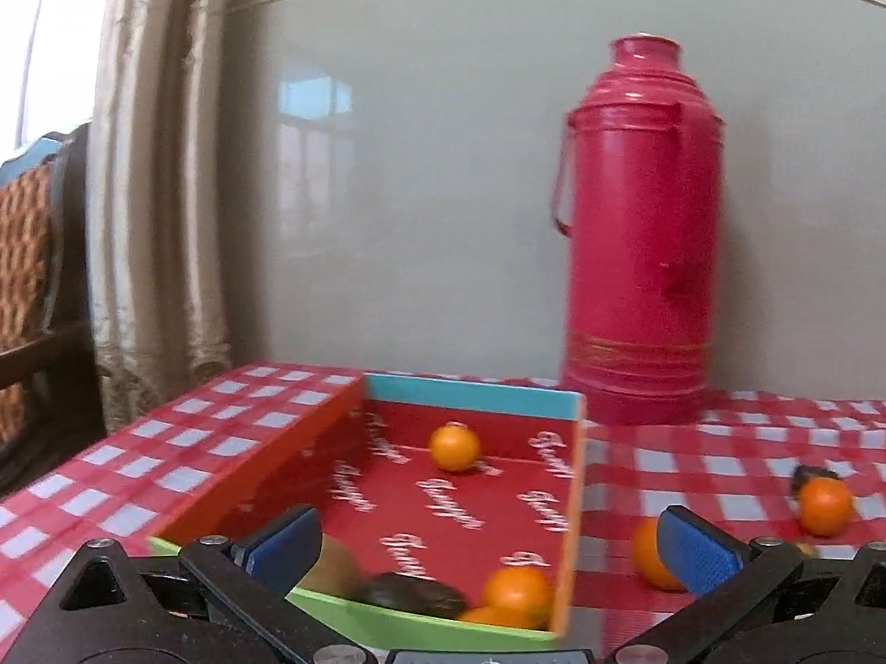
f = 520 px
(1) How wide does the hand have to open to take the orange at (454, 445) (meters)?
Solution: 0.03
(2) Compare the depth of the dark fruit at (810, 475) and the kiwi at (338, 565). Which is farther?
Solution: dark fruit
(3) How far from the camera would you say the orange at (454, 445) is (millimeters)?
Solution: 351
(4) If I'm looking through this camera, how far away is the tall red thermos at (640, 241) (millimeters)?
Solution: 400
